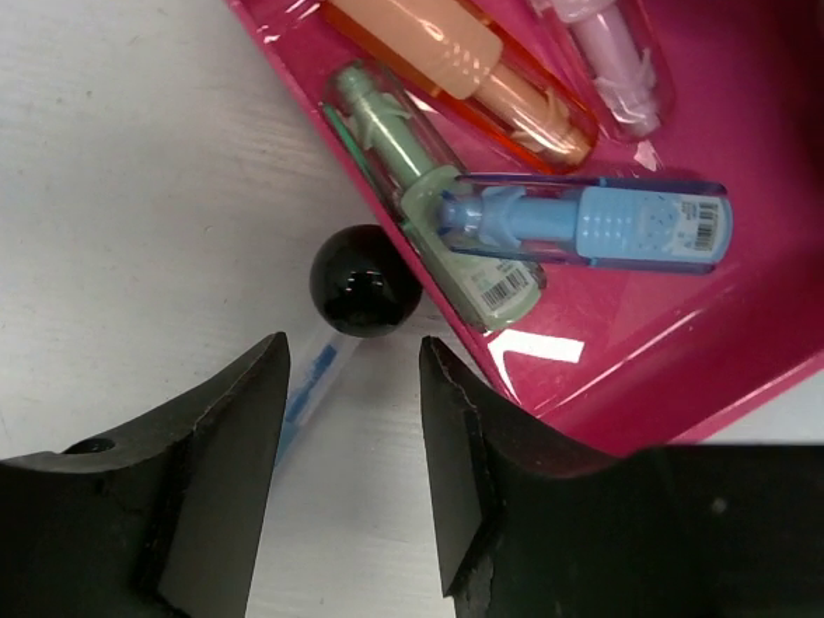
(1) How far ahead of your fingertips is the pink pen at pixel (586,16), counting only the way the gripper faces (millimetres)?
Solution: 64 millimetres
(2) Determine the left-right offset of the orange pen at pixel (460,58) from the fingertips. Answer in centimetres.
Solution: right by 2.8 centimetres
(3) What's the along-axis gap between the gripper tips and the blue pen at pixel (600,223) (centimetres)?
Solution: 2.4 centimetres
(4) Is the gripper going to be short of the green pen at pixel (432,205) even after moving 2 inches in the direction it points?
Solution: nope
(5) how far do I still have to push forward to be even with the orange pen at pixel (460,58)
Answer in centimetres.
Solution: 5.6 centimetres
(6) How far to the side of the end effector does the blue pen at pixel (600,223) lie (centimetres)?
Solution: right by 6.5 centimetres
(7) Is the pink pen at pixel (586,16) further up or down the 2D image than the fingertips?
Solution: up
